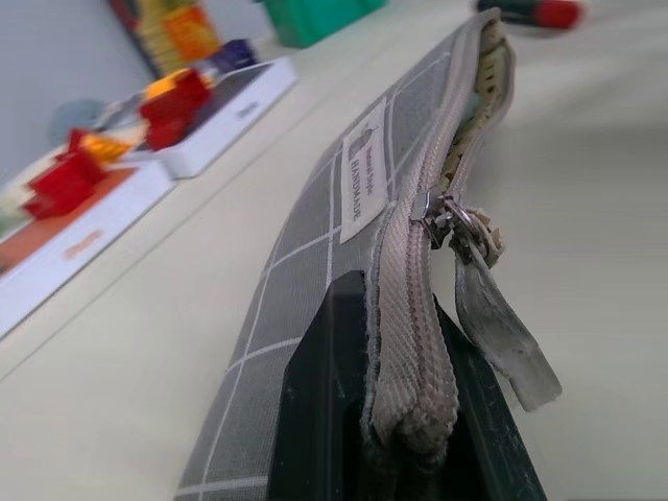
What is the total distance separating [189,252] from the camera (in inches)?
9.78

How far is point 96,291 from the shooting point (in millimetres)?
254

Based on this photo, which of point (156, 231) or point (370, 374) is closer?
point (370, 374)

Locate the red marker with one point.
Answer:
[543, 14]

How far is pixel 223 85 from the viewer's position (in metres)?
0.422

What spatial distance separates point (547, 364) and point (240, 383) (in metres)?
0.083

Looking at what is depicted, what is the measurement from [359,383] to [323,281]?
62 millimetres

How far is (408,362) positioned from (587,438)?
0.065 metres

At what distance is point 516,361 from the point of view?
3.10 inches

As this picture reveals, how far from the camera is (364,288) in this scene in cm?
7.7

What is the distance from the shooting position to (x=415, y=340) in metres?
0.064

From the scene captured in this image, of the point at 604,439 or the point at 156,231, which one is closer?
the point at 604,439

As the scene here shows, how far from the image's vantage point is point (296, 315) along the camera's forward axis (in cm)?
12.2

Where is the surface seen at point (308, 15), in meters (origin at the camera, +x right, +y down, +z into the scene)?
(-0.030, -0.298, 0.512)

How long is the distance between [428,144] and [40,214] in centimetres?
31.9

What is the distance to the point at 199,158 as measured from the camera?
331 mm

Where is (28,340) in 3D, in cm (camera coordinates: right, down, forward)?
(-17.8, 5.2, 23.8)

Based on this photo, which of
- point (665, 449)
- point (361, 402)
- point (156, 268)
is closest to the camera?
point (361, 402)
